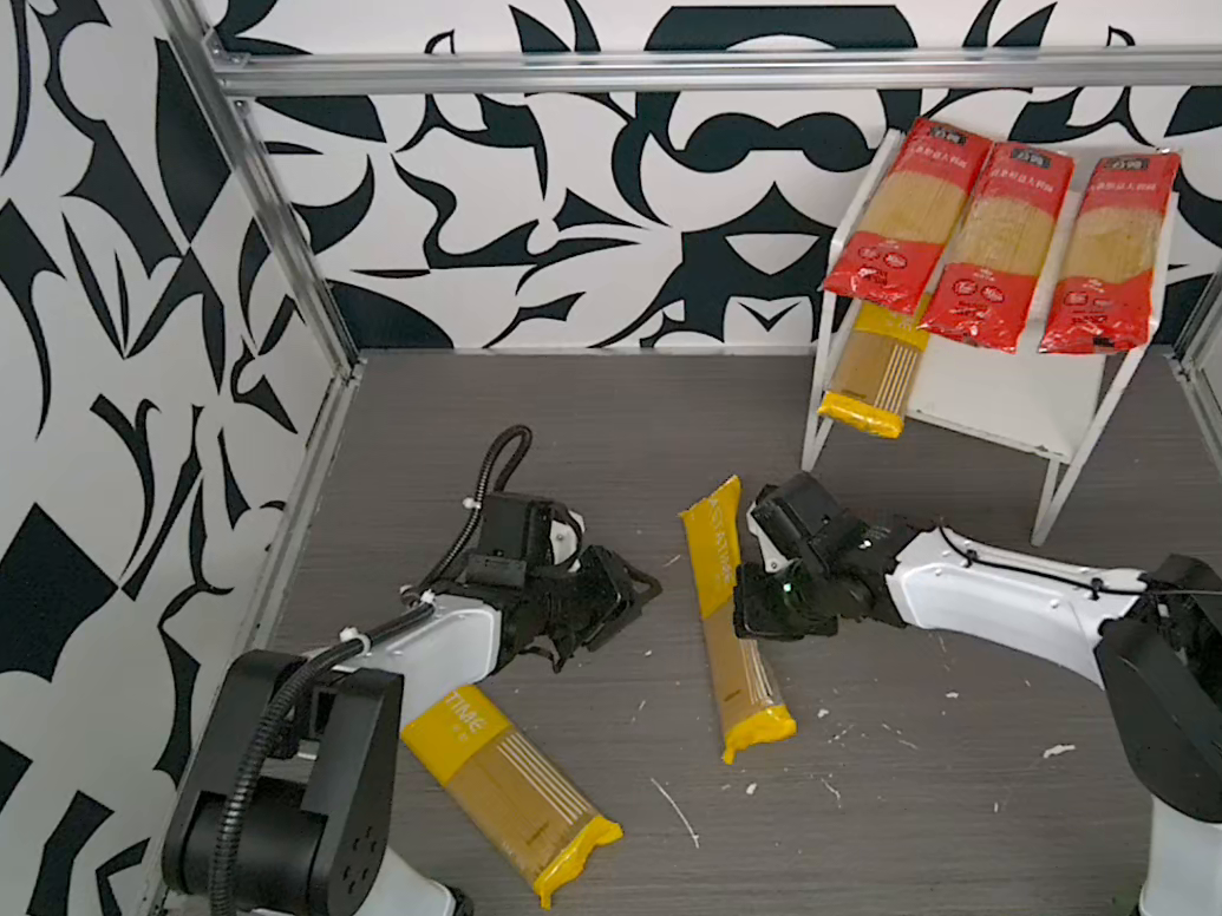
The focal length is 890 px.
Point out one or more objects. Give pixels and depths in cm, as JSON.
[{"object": "white two-tier shelf", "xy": [1046, 406], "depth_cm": 96.4}]
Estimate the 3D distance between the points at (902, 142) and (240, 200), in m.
0.765
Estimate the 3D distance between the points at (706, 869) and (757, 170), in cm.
76.6
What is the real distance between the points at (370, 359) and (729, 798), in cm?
78.9
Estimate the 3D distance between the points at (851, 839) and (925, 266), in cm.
54.2
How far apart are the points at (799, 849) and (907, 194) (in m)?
0.638
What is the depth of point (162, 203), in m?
0.908
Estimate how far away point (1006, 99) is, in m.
1.005
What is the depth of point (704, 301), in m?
1.233
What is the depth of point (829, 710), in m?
0.917
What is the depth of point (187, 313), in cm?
94.1
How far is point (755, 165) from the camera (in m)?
1.069
